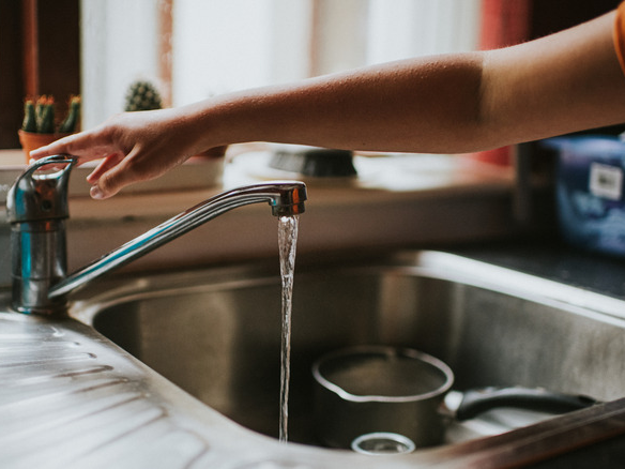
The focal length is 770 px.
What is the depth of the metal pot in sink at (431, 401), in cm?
100.6
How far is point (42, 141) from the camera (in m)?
1.027
